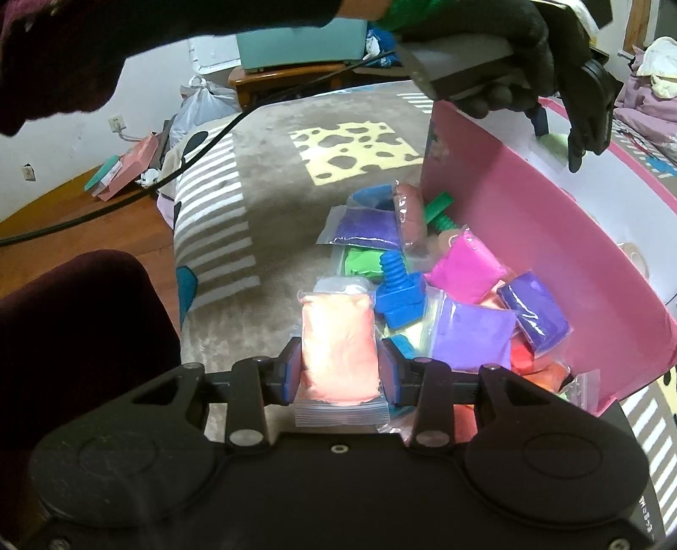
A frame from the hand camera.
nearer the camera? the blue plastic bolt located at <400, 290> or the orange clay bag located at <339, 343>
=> orange clay bag
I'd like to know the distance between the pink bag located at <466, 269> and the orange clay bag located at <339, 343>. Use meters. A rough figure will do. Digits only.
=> 0.12
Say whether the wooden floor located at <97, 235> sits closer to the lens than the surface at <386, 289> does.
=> No.
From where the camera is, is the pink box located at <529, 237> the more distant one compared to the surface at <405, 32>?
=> Yes.
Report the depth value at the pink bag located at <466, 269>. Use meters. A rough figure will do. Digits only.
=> 0.20
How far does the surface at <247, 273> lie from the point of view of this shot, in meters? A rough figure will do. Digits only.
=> 0.26
